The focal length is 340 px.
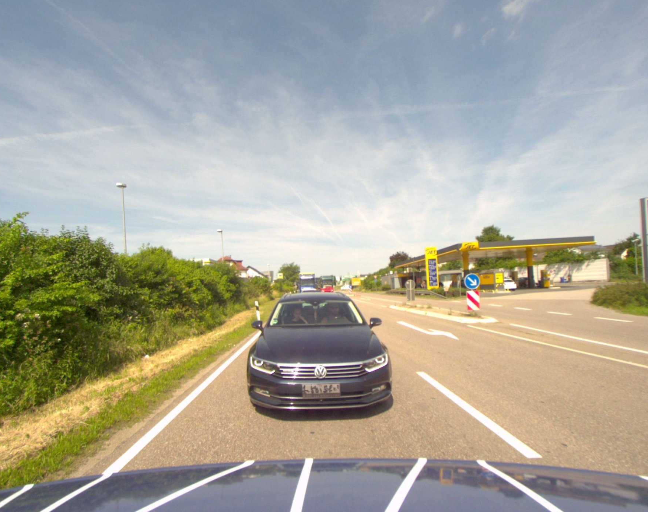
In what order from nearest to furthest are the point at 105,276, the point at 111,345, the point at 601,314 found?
the point at 111,345
the point at 105,276
the point at 601,314

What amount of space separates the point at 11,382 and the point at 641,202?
2903cm

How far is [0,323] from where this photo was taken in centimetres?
608

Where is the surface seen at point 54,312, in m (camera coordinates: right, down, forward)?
(-5.93, 1.26, 6.99)

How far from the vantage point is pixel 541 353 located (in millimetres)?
7711

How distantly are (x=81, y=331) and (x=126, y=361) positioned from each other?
156 cm

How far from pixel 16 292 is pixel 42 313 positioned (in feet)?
2.01

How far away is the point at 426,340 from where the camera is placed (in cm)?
976

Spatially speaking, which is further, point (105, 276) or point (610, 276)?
point (610, 276)

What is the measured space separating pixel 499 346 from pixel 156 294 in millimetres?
12429

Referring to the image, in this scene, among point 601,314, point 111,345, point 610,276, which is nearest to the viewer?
point 111,345

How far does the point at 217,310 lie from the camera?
19.4 m

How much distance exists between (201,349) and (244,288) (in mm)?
20130

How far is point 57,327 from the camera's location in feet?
23.9

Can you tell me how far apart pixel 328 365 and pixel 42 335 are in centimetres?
647

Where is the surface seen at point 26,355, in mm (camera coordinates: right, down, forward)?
(-5763, 1919, 6047)

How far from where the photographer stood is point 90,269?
35.2 ft

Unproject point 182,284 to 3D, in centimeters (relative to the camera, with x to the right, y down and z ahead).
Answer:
(-680, 141, 1567)

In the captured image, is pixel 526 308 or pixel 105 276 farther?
pixel 526 308

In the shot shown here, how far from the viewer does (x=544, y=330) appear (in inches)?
438

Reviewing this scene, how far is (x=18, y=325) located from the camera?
604 centimetres

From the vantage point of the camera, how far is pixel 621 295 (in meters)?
17.7

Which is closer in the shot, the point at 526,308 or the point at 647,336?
the point at 647,336
